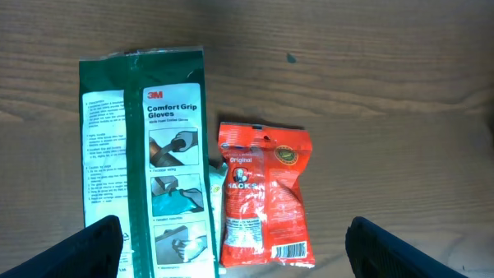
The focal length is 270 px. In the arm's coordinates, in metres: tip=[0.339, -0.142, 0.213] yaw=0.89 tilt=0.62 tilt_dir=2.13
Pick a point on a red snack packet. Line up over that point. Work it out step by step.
Red snack packet: pixel (266, 152)
Going straight down, the gripper lands at: (191, 191)
Error right in the picture ≈ 0.083 m
Error up in the picture ≈ 0.042 m
Picture right, in the arm's axes = (cos(yaw), sin(yaw)) = (cos(0.89), sin(0.89)) = (0.629, 0.777)
Picture up, in the arm's axes = (-sin(yaw), cos(yaw)) = (-0.777, 0.629)
Move = error right × picture right + error up × picture up = 0.083 × (0.629, 0.777) + 0.042 × (-0.777, 0.629) = (0.020, 0.091) m
New position = tip + move = (0.339, -0.142) + (0.020, 0.091) = (0.359, -0.051) m
Distance to move = √(0.020² + 0.091²) = 0.093 m
Already lined up (within 0.02 m)? 0.093 ≥ 0.02, so no
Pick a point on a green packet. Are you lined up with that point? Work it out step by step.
Green packet: pixel (142, 86)
Going straight down, the gripper lands at: (191, 191)
Error right in the picture ≈ -0.054 m
Error up in the picture ≈ 0.108 m
Picture right, in the arm's axes = (cos(yaw), sin(yaw)) = (cos(0.89), sin(0.89)) = (0.629, 0.777)
Picture up, in the arm's axes = (-sin(yaw), cos(yaw)) = (-0.777, 0.629)
Move = error right × picture right + error up × picture up = -0.054 × (0.629, 0.777) + 0.108 × (-0.777, 0.629) = (-0.118, 0.026) m
New position = tip + move = (0.339, -0.142) + (-0.118, 0.026) = (0.221, -0.116) m
Distance to move = √((-0.118)² + 0.026²) = 0.121 m
Lined up (within 0.02 m)? 0.121 ≥ 0.02, so no
